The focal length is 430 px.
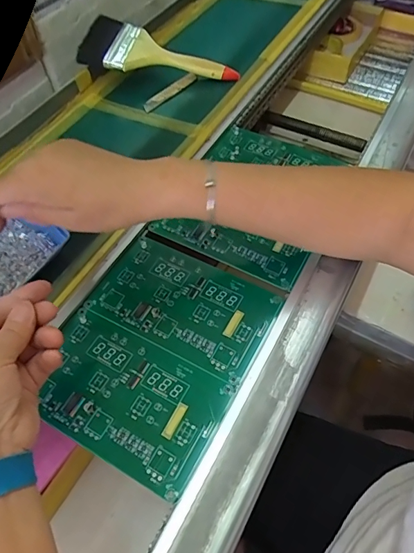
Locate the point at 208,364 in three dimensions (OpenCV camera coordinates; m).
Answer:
(0.002, 0.078, 0.380)

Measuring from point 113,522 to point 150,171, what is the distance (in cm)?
32.1

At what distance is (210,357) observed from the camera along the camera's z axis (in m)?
0.383

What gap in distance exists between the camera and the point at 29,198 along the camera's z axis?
326 millimetres

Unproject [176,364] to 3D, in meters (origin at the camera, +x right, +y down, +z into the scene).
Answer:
(-0.027, 0.079, 0.380)

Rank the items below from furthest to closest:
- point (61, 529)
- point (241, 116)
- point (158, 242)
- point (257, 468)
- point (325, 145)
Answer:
point (325, 145) → point (241, 116) → point (158, 242) → point (61, 529) → point (257, 468)

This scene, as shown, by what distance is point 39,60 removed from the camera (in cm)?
64.6

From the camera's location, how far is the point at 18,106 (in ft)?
2.062

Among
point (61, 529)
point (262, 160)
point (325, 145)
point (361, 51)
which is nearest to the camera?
point (61, 529)

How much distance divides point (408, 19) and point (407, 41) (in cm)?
4.5

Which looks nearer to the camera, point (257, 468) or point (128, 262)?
point (257, 468)

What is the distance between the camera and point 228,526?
0.300m

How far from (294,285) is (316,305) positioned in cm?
3.6

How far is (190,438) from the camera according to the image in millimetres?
344

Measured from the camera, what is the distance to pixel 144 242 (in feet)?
1.528

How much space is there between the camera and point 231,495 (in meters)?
0.310

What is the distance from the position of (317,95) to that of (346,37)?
0.784 ft

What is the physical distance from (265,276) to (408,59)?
30.16 inches

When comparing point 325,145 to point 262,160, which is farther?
point 325,145

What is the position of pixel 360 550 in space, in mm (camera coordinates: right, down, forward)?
(131, 233, 363)

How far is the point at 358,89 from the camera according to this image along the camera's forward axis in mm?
830

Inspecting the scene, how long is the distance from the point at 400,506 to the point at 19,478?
323mm

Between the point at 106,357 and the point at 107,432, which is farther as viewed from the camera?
the point at 106,357
